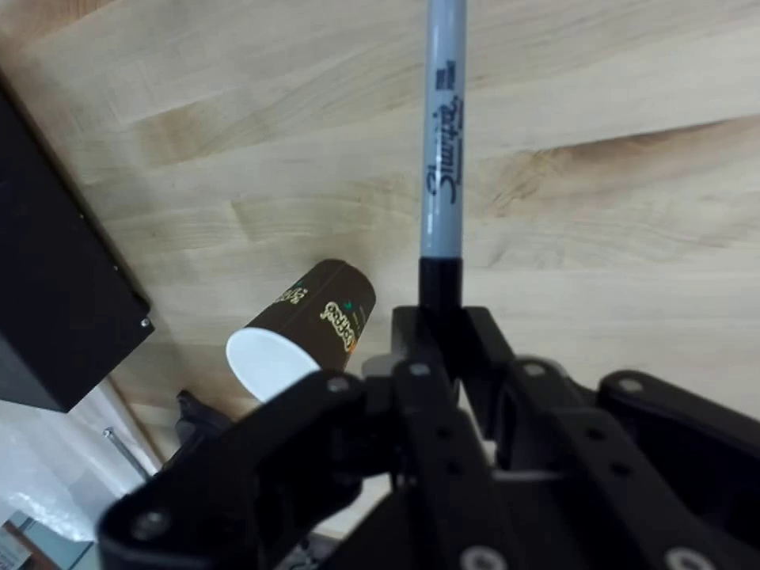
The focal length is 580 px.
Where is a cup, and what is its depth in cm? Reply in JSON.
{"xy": [298, 339], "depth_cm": 39.6}
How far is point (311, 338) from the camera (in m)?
0.403
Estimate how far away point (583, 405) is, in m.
0.110
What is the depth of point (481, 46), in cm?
32.1
